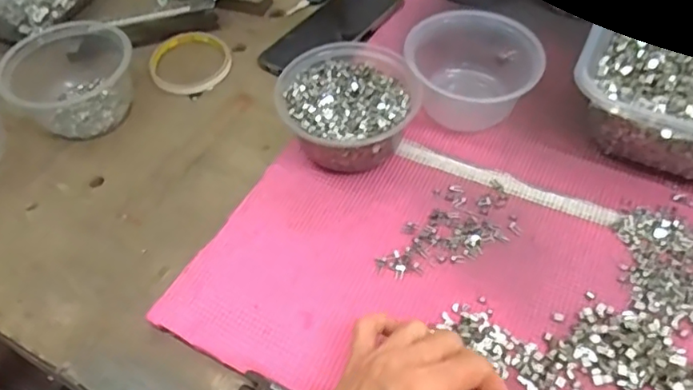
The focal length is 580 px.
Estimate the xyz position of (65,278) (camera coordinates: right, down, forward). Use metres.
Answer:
(-0.219, 0.065, 0.448)

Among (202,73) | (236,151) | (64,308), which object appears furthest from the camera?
(202,73)

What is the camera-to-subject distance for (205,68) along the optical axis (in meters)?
0.591

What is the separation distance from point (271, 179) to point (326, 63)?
4.35 inches

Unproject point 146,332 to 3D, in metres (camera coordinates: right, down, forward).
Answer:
(-0.145, 0.100, 0.418)

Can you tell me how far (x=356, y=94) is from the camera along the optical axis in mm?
493

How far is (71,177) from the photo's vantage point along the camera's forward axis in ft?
1.690

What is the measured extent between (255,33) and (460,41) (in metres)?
0.229

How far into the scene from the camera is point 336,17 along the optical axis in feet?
2.305

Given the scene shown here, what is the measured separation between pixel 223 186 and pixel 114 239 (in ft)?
0.320

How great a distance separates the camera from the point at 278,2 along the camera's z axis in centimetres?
65.5

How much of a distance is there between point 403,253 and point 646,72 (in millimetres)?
270

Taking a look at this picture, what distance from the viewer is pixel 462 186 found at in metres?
0.470

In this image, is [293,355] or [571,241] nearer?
[293,355]

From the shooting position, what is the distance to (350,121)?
1.481 ft

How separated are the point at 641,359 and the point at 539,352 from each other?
6.2 cm

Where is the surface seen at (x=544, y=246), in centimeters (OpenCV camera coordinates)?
(14.9, 3.9, 43.3)

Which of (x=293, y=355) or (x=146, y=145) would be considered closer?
(x=293, y=355)

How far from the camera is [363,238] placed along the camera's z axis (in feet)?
1.459

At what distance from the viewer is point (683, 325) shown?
0.387 metres

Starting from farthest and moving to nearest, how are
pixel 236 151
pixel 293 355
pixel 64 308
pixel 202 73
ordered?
pixel 202 73
pixel 236 151
pixel 64 308
pixel 293 355

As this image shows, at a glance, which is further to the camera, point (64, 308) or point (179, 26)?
point (179, 26)
